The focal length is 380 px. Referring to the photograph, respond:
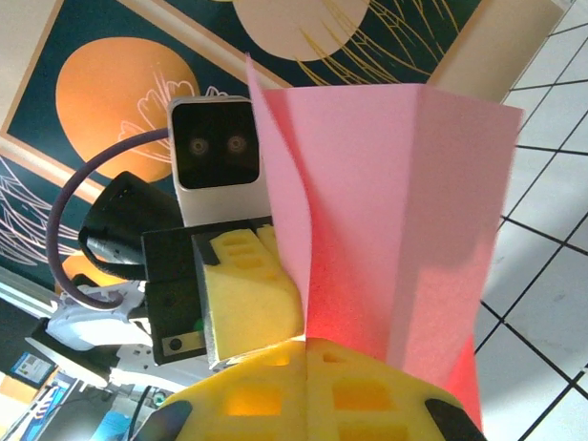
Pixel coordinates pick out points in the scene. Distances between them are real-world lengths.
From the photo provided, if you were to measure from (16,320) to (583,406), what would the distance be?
922mm

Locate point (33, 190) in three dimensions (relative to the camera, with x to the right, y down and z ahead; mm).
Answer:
(-493, -57, 712)

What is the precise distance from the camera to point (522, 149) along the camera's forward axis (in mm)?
518

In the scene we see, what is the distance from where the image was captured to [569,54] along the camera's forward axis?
0.532 m

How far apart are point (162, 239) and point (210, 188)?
0.033 m

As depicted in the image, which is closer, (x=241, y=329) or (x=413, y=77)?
(x=241, y=329)

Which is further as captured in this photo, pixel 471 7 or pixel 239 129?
pixel 471 7

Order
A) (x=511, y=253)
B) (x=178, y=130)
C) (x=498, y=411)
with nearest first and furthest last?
(x=178, y=130), (x=498, y=411), (x=511, y=253)

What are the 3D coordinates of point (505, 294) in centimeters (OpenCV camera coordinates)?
(23.3, 8.1, 41.0)

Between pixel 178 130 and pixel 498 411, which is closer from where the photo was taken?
pixel 178 130

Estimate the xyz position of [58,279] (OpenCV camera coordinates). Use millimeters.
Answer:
(-162, 40, 258)

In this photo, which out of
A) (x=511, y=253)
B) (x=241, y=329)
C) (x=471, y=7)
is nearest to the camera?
(x=241, y=329)

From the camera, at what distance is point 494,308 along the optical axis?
0.414 metres

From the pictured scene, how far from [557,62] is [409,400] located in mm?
665

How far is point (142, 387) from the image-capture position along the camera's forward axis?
52.4 centimetres

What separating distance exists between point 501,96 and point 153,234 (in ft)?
2.401

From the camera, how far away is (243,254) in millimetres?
140

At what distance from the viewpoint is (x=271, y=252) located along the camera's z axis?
14.2 cm

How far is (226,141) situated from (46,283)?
0.772m

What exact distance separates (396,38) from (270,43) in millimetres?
228

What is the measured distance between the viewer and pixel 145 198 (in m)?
0.254

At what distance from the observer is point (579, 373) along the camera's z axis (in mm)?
300

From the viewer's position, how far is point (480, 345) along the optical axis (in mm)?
405
